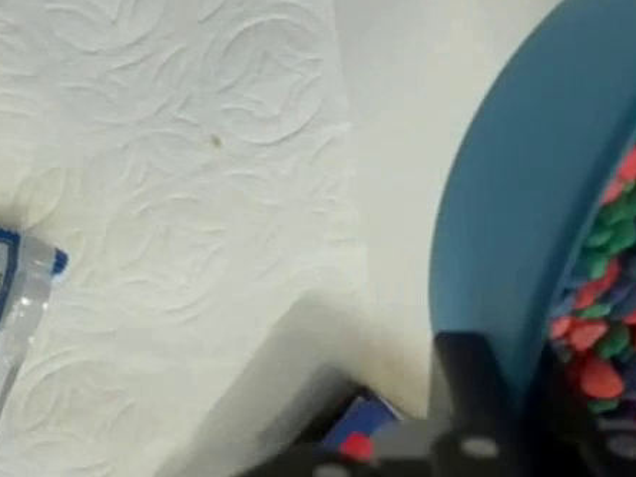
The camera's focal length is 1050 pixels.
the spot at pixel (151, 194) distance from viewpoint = 383mm
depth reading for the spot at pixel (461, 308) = 171mm
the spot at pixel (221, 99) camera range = 381mm
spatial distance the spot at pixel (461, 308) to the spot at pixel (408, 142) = 261mm
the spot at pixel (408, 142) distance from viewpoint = 427mm
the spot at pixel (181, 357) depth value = 416mm
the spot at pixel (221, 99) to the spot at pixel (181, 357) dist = 105mm
